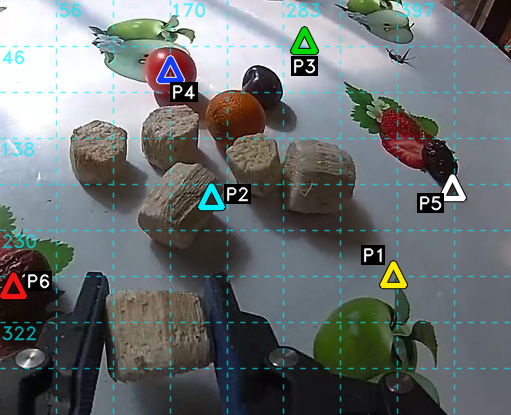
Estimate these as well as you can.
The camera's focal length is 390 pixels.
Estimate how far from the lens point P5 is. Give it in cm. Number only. 22.3
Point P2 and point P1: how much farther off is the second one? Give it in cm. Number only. 2.4
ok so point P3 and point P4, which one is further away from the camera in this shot point P3
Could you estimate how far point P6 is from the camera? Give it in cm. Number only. 10.9
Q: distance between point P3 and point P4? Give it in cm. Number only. 14.2
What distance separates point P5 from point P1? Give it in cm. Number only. 8.7
